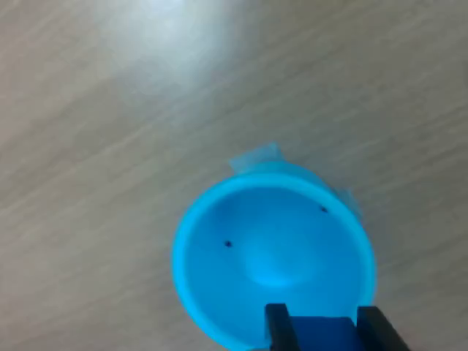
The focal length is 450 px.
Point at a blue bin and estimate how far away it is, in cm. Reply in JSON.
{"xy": [270, 237], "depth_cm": 29.0}
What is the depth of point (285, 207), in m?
0.283
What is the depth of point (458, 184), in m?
0.271
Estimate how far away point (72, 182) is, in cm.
30.8
